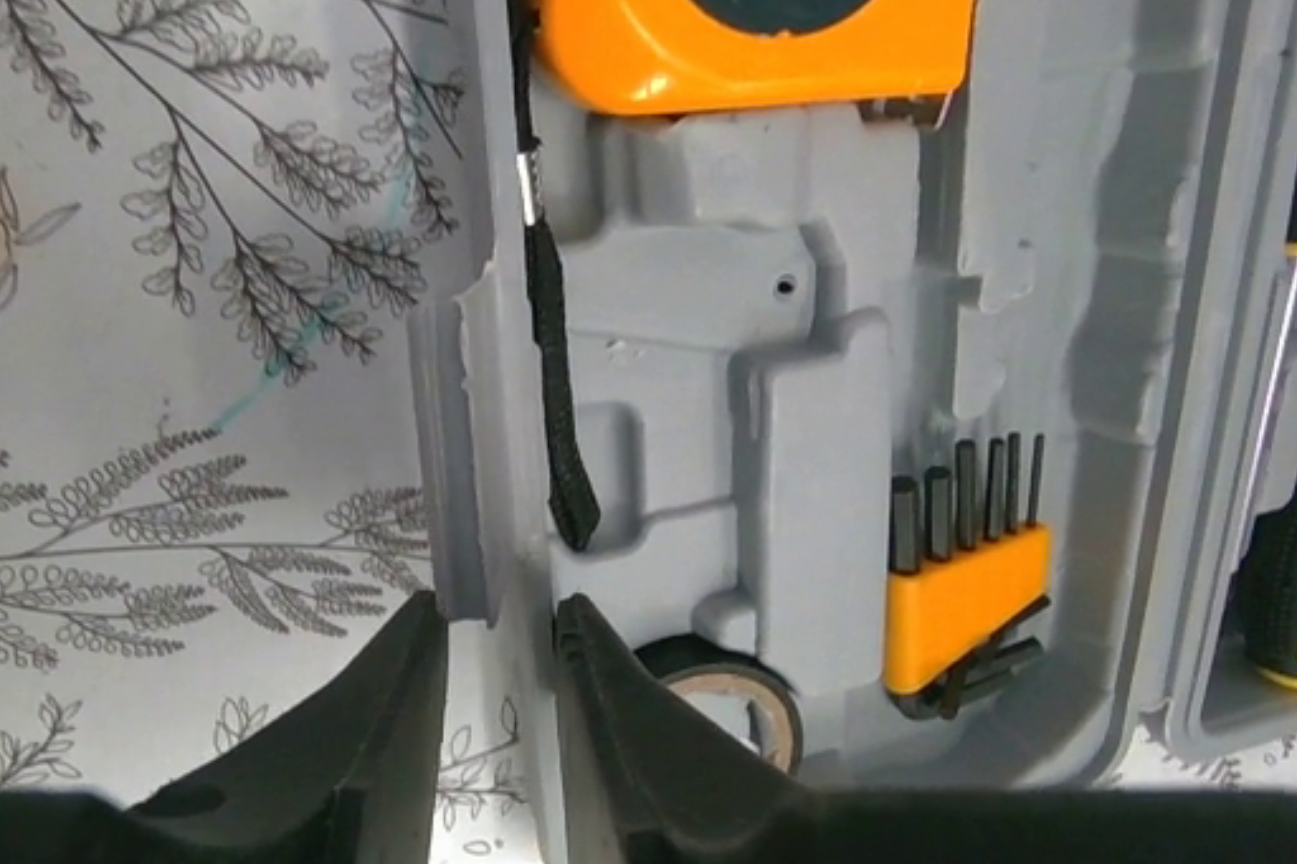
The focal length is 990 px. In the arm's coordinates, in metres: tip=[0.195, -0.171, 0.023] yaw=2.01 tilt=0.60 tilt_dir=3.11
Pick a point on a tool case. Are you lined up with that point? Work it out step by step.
Tool case: at (822, 295)
Spot straight below the gripper: (492, 612)
Offset right in the image ~ 0.053 m
Offset up in the image ~ 0.046 m
Image right, in the arm's axes = (cos(yaw), sin(yaw)) = (cos(2.01), sin(2.01)) = (-0.425, 0.905)
Image up, in the arm's axes = (-sin(yaw), cos(yaw)) = (-0.905, -0.425)
Move = offset right * image right + offset up * image up = 0.053 * (-0.425, 0.905) + 0.046 * (-0.905, -0.425) = (-0.064, 0.028) m
New position = tip + move = (0.195, -0.171) + (-0.064, 0.028) = (0.131, -0.143) m
Distance to move = sqrt((-0.064)**2 + 0.028**2) = 0.070 m
Lined up (within 0.02 m)? 0.070 >= 0.02, so no
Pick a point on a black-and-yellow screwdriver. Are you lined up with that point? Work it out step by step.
Black-and-yellow screwdriver: at (1283, 573)
Spot straight below the gripper: (492, 612)
Offset right in the image ~ 0.166 m
Offset up in the image ~ -0.014 m, ignoring height (the point only appears above the landing spot because of the viewpoint)
Image right, in the arm's axes = (cos(yaw), sin(yaw)) = (cos(2.01), sin(2.01)) = (-0.425, 0.905)
Image up, in the arm's axes = (-sin(yaw), cos(yaw)) = (-0.905, -0.425)
Move = offset right * image right + offset up * image up = 0.166 * (-0.425, 0.905) + (-0.014) * (-0.905, -0.425) = (-0.058, 0.156) m
New position = tip + move = (0.195, -0.171) + (-0.058, 0.156) = (0.137, -0.015) m
Distance to move = sqrt((-0.058)**2 + 0.156**2) = 0.166 m
Lined up (within 0.02 m)? 0.166 >= 0.02, so no
